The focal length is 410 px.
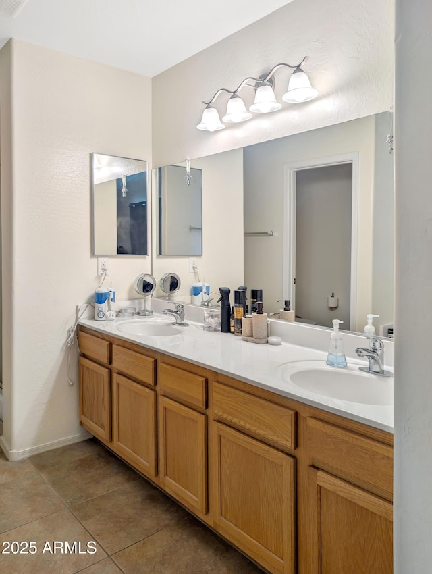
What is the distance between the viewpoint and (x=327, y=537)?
125cm

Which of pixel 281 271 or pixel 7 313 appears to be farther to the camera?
pixel 7 313

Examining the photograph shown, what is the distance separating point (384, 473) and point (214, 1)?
2.19 metres

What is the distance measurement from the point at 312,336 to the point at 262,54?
149 centimetres

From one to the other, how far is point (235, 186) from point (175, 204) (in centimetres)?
61

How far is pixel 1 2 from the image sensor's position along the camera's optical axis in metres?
2.01

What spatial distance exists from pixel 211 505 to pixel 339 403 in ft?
2.69

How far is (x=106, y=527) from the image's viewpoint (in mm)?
1907

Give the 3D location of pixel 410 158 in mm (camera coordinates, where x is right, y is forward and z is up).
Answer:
(193, 406, 128)

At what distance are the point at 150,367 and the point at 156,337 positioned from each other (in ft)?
0.66

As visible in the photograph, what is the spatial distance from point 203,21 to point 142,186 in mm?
1141

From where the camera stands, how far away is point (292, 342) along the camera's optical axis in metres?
2.04

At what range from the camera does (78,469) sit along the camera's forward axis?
2.43 m

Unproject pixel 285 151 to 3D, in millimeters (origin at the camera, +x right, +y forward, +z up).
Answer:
(350, 2068, 685)

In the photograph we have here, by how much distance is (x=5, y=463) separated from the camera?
2.50 m

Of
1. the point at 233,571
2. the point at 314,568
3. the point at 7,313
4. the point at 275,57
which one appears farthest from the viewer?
the point at 7,313

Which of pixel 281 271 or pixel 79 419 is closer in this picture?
pixel 281 271

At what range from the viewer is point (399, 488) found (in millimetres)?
421

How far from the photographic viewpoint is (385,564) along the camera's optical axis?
1.10 metres

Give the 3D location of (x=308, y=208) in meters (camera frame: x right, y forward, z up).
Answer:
(0.45, 1.98, 0.38)

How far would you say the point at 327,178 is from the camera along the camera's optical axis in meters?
1.89

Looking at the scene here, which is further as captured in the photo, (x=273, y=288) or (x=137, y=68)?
(x=137, y=68)

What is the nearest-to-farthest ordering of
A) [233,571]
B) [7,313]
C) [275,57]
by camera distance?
1. [233,571]
2. [275,57]
3. [7,313]
